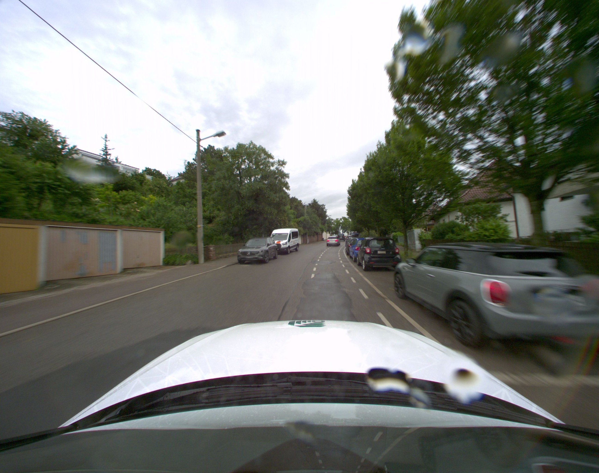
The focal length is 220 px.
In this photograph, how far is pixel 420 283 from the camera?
4.50 metres

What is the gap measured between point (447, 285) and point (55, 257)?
1340 cm

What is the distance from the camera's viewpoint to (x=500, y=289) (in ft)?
9.41

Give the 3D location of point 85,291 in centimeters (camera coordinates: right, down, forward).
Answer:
(-684, 175, 701)

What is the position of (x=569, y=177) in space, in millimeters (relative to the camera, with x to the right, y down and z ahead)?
(6258, -1347, 5277)

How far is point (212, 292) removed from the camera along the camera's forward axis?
6.74m

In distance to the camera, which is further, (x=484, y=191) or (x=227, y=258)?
(x=227, y=258)

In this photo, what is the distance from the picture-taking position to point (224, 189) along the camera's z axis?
1074 inches

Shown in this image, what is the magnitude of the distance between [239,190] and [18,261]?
813 inches

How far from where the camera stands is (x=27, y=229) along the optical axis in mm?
7529

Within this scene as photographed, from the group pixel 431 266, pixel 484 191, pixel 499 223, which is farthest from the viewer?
pixel 499 223

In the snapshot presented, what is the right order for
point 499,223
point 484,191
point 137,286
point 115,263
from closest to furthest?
point 484,191 < point 137,286 < point 115,263 < point 499,223

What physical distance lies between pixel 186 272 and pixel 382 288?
883cm

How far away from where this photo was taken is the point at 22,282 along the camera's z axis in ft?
24.1

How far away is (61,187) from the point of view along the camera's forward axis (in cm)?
1734

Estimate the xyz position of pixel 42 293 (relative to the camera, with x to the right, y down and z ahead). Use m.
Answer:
(-8.25, 1.81, 7.09)

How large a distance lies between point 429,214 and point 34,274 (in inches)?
701

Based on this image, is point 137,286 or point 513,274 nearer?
point 513,274

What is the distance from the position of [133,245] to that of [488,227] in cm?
1942

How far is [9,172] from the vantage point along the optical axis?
1412 cm

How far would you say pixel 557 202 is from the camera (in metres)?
12.1

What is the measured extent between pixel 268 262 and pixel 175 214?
13.4 metres

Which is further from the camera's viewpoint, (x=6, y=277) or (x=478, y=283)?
(x=6, y=277)
